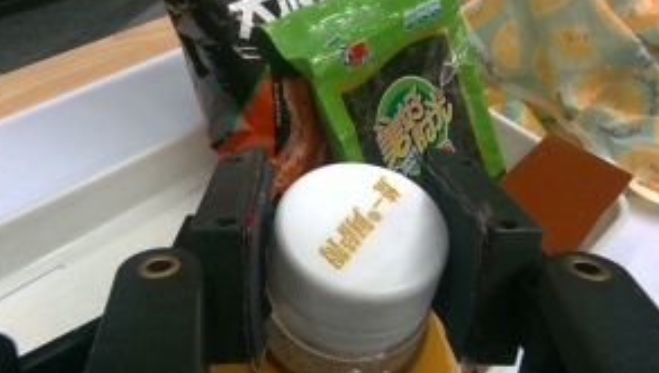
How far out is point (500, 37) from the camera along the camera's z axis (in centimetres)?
34.5

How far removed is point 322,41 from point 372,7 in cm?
3.5

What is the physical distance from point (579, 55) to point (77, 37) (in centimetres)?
155.4

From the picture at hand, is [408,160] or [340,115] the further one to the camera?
[408,160]

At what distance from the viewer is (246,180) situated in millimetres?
90

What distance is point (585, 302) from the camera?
2.62 inches

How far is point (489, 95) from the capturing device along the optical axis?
0.351 m

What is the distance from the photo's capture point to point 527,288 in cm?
7.7

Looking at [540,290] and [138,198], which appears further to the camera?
[138,198]

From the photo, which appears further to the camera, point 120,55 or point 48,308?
point 120,55

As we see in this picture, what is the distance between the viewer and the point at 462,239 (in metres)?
0.085

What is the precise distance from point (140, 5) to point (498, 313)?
1.819 metres

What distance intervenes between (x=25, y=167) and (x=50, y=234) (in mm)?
80

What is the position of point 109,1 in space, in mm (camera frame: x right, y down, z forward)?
(-772, -649, 1640)

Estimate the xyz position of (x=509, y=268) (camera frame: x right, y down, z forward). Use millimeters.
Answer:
(28, 13, 78)

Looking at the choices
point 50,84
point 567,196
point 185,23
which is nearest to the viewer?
point 185,23

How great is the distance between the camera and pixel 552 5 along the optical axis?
1.026 feet

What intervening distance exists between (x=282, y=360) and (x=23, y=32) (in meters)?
1.743

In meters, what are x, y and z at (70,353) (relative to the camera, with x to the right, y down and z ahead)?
(-0.035, 0.023, 0.065)

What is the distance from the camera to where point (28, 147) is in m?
0.310

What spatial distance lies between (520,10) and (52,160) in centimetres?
32.6

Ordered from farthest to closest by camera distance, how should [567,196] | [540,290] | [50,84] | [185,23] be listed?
[50,84] → [567,196] → [185,23] → [540,290]

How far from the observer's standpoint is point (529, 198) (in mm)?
250
